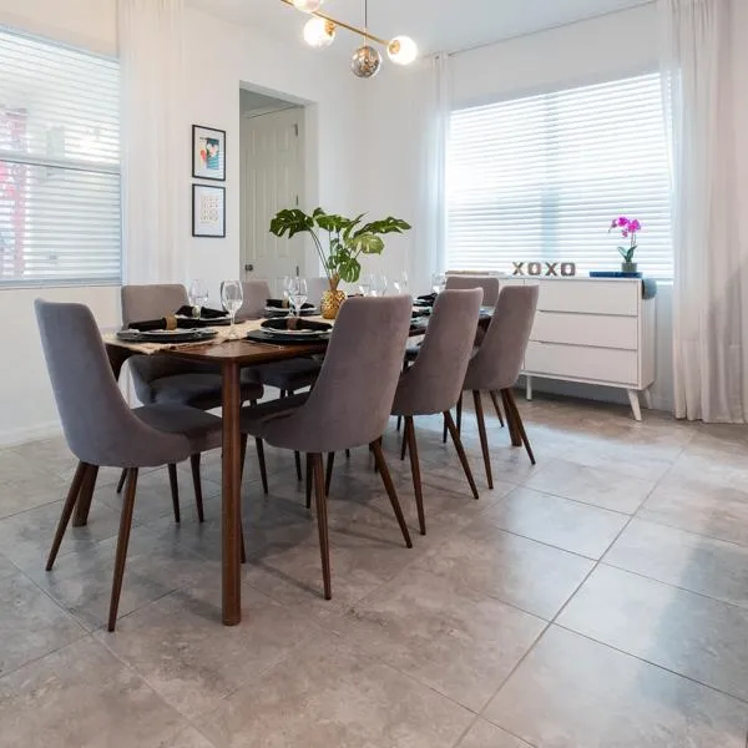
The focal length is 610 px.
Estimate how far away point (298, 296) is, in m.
2.543
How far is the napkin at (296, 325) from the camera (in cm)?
219.9
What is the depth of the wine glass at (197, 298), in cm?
220.9
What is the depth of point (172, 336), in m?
1.938
